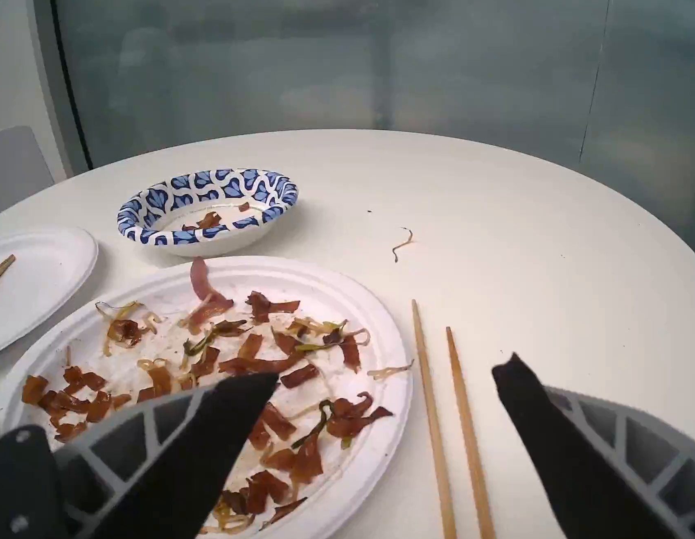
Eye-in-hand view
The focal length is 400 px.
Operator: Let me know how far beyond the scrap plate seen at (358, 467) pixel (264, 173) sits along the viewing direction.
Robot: About 0.296 m.
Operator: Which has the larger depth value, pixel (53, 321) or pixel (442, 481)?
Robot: It's pixel (53, 321).
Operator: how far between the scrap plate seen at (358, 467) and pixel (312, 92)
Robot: I'd say 0.890 m.
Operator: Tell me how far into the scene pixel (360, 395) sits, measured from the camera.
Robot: Pixel (360, 395) sits about 0.223 m away.
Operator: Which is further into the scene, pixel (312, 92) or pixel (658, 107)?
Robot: Pixel (312, 92) is further away.
